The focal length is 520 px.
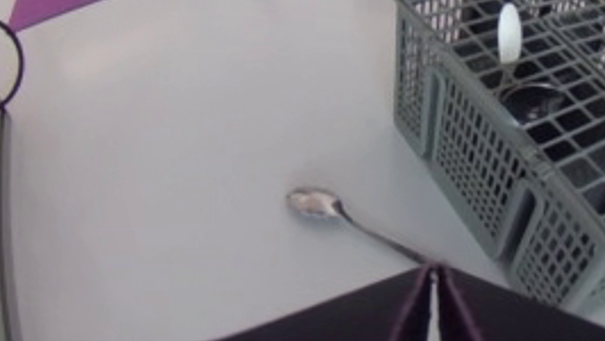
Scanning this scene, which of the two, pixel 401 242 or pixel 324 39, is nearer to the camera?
pixel 401 242

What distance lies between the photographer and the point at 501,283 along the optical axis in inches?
12.28

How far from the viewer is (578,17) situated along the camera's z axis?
29.0 centimetres

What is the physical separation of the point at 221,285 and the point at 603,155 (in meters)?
0.248

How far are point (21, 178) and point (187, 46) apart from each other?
0.209 metres

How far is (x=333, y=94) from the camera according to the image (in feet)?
1.441

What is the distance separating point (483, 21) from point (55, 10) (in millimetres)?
533

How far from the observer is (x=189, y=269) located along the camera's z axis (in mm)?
349

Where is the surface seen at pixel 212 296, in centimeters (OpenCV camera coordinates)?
(-6.2, 8.3, 33.5)

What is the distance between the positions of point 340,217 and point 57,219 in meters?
0.230

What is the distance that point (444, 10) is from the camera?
11.97 inches

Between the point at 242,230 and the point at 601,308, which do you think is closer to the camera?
the point at 601,308

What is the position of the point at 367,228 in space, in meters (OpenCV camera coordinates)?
(0.044, 0.040, 0.352)

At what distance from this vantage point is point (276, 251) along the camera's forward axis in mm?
350

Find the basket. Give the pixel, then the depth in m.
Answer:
[576, 126], 0.246 m

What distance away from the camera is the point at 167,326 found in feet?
1.065

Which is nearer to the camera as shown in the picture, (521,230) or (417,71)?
(521,230)

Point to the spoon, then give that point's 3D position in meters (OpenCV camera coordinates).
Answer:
[353,223], at (0.035, 0.037, 0.354)

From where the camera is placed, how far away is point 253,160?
15.86 inches
